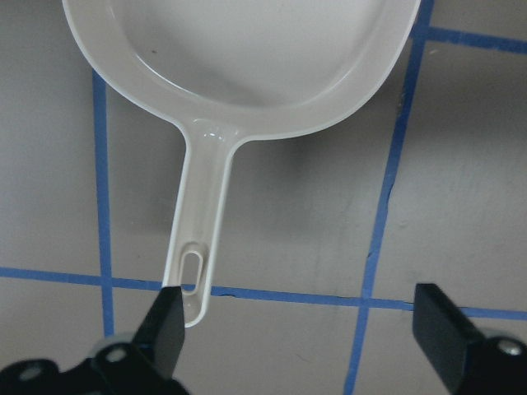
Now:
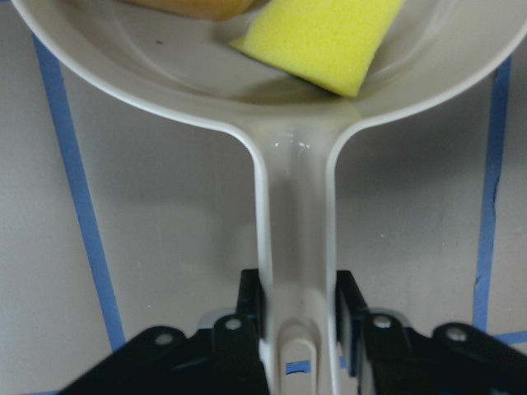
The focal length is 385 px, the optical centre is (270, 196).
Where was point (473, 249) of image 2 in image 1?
[368, 231]
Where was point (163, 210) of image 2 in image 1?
[156, 158]
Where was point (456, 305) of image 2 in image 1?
[351, 270]
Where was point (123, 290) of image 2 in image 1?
[117, 209]
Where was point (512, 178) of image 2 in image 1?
[403, 186]
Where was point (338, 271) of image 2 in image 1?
on the gripper
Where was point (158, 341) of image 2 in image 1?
on the gripper
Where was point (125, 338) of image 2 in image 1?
[111, 245]
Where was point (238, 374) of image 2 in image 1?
on the gripper
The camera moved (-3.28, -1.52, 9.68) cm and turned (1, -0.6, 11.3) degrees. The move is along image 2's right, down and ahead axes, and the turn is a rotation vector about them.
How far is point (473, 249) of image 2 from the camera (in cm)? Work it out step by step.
In image 1: (368, 231)
Lens distortion: small
With the camera's turn undone = (368, 231) rotated by (-1, 0.6, -11.3) degrees = (378, 217)
Disparity in x = 378 - 473 = -95 px
Pixels from centre = 378 - 270 = 108 px
Depth = (focal length × move right - pixels from centre × move ahead) / disparity = (385 × (-3.28) - 108 × 9.68) / (-95) = (-1262.8 - 1045.44) / (-95) = -2308.24 / (-95) = 24.3 cm
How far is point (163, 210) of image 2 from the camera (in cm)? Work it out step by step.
In image 1: (156, 158)
Lens distortion: small
With the camera's turn undone = (156, 158) rotated by (-1, 0.6, -11.3) degrees = (156, 187)
Disparity in y = 187 - 210 = -23 px
Pixels from centre = 187 - 196 = -9 px
Depth = (focal length × move down - pixels from centre × move ahead) / disparity = (385 × (-1.52) - (-9) × 9.68) / (-23) = (-585.2 - (-87.12)) / (-23) = -498.08 / (-23) = 21.7 cm
